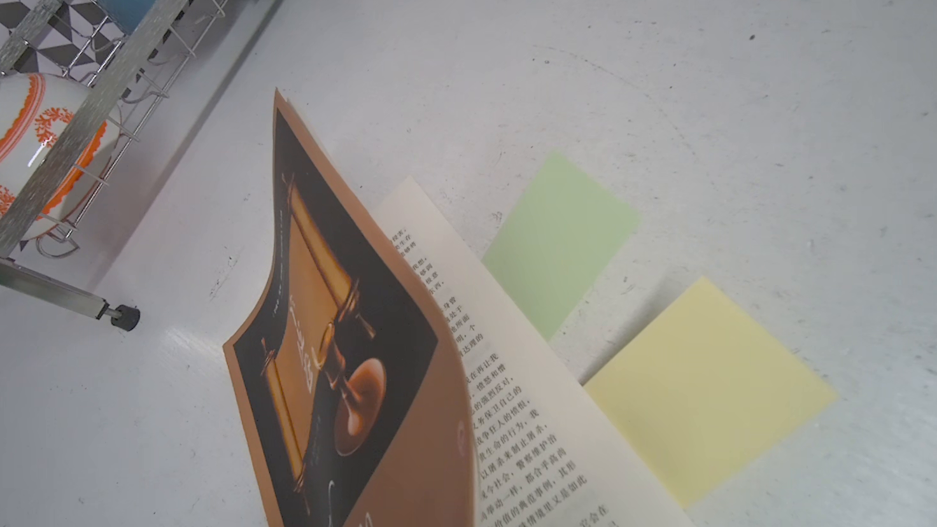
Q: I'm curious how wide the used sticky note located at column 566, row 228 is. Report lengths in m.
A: My estimate is 0.065 meters.
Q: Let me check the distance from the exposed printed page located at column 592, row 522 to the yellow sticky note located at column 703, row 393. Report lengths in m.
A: Somewhere around 0.060 meters.
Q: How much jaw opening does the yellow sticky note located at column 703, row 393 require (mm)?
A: 60 millimeters
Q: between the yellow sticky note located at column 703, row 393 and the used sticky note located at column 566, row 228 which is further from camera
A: The used sticky note, it's more distant.
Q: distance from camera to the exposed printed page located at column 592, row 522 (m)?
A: Around 0.158 meters.
